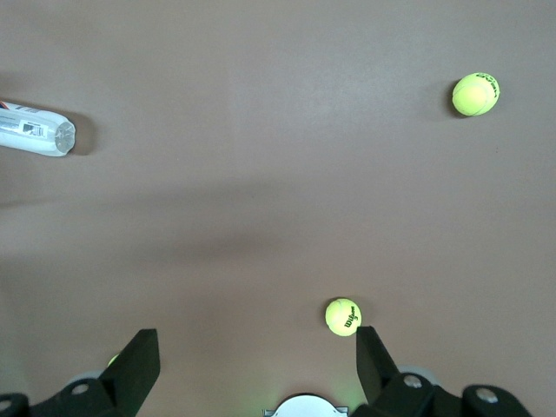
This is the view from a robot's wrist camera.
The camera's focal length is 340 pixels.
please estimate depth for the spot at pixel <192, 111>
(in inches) 23.7 inches
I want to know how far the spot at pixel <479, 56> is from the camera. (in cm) 56.5 centimeters
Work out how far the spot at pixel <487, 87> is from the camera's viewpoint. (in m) 0.521 meters
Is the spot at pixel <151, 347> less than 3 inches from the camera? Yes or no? no
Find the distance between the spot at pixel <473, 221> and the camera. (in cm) 63.2 centimeters
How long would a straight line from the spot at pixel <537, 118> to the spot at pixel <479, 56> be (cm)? 15.2 centimeters
